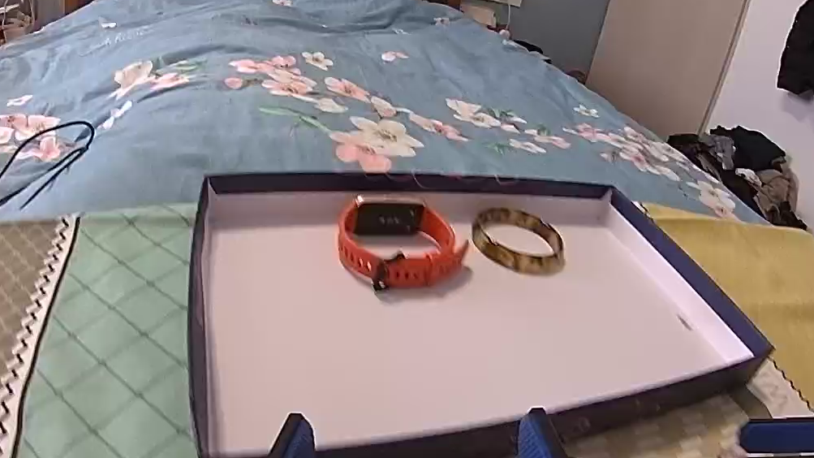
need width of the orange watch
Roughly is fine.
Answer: roughly 68 mm
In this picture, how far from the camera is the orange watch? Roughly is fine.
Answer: It's about 286 mm away.
